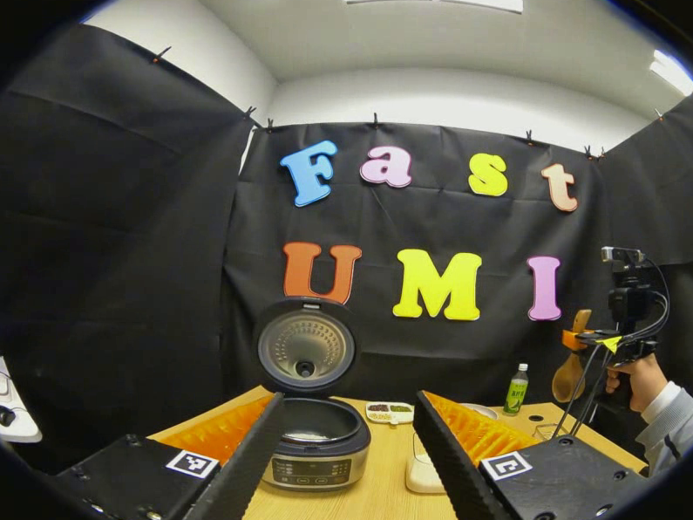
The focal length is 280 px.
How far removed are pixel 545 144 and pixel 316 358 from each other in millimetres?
1583

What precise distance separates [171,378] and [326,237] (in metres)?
0.926

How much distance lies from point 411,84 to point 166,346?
2.483m

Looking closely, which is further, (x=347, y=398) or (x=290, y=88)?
(x=290, y=88)

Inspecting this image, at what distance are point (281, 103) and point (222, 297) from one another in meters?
1.965

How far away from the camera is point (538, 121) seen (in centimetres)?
139.6

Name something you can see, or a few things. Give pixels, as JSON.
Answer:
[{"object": "table", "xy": [371, 517]}]

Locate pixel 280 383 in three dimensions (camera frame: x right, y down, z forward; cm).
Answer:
(-13.9, 28.4, 50.7)

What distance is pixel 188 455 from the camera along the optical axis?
0.063 meters

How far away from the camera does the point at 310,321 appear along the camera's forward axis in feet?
1.708

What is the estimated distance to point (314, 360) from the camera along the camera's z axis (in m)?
0.541

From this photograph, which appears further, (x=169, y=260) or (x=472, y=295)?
(x=472, y=295)

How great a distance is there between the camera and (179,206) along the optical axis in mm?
930

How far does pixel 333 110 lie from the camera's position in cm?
187.2

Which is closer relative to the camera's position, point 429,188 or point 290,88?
point 429,188

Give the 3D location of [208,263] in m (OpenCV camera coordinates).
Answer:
(-0.579, 0.008, 1.068)

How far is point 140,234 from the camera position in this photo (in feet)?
2.571

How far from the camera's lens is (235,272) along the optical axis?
3.711ft
